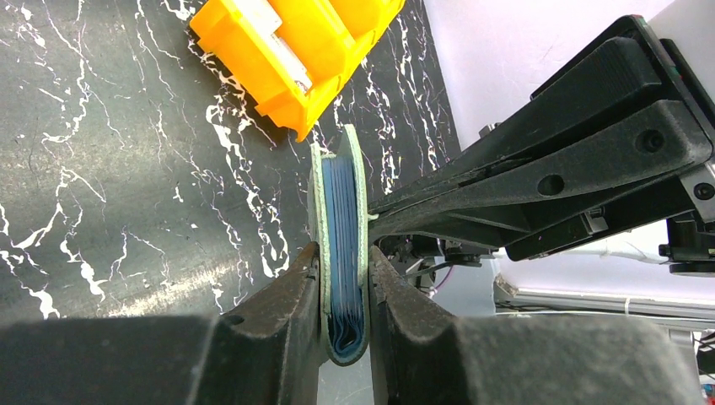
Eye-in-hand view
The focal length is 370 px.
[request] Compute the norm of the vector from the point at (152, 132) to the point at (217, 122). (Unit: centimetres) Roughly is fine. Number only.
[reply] 7
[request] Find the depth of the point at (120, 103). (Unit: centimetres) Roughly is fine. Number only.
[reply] 33
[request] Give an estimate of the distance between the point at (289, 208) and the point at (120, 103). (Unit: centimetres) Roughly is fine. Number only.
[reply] 21
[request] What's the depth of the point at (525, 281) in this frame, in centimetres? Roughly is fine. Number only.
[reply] 82
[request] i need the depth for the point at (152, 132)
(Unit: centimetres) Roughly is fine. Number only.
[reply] 35
